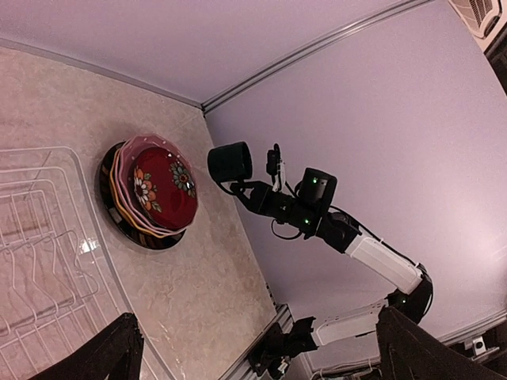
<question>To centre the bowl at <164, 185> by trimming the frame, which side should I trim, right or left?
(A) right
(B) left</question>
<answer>(A) right</answer>
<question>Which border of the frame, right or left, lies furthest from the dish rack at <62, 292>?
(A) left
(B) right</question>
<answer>(B) right</answer>
